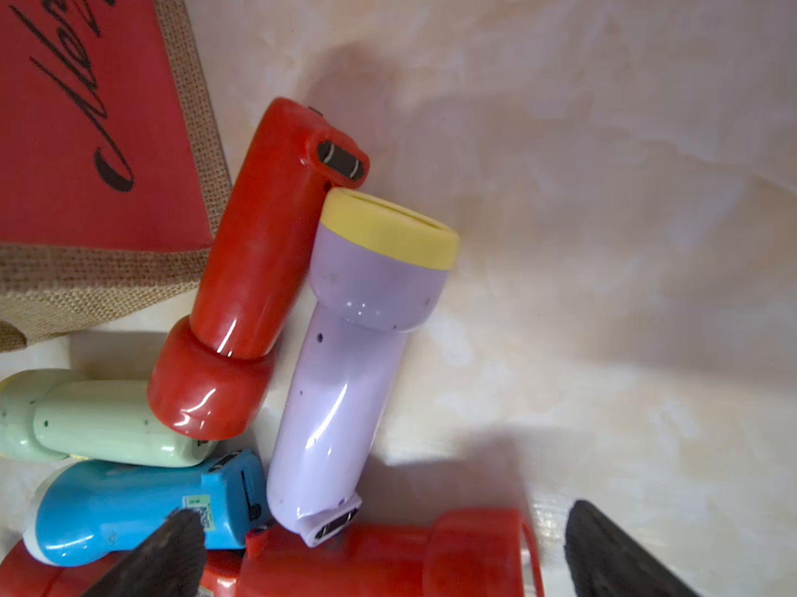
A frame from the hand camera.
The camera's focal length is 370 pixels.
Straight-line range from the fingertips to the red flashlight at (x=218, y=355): 8.9 cm.
